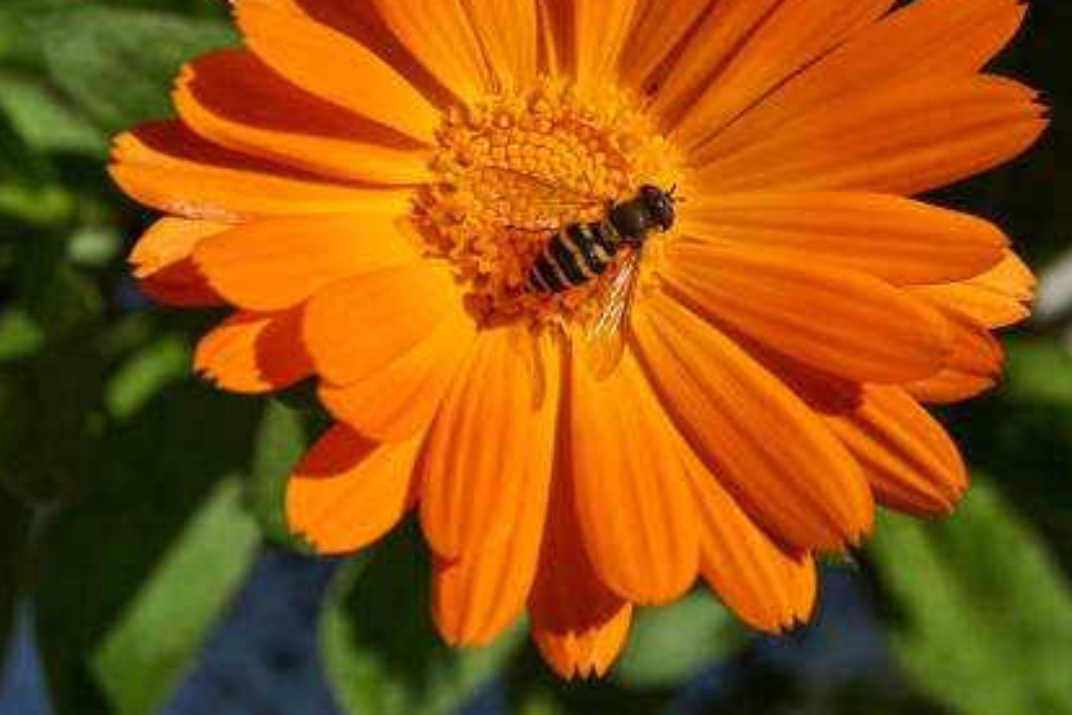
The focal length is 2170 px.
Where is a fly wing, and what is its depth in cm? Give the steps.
Location: (532, 200)
Opposite edges: (469, 185), (599, 213)
Apparent size = sqrt((599 - 469)^2 + (213 - 185)^2) = 133 px
Actual size ≈ 1.0 cm
Depth = focal length * actual size / apparent size = 2170 * 1.0 / 133 = 16.3 cm
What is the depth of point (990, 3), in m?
0.14
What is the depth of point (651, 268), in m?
0.17
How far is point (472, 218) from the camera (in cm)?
16.2
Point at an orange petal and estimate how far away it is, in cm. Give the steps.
Location: (873, 138)
Opposite edges: (695, 161), (1042, 117)
Apparent size = sqrt((1042 - 695)^2 + (161 - 117)^2) = 350 px
Actual size ≈ 2.3 cm
Depth = focal length * actual size / apparent size = 2170 * 2.3 / 350 = 14.3 cm
